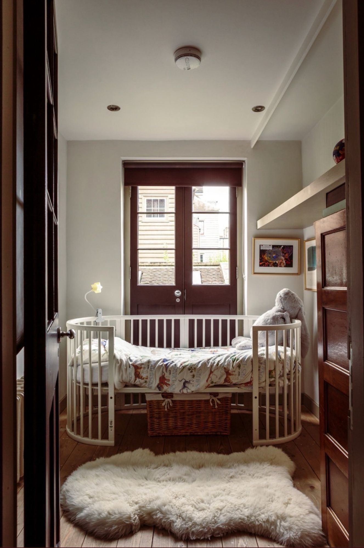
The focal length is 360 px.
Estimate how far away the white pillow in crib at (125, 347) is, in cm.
308.8
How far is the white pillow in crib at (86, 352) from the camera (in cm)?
277.0
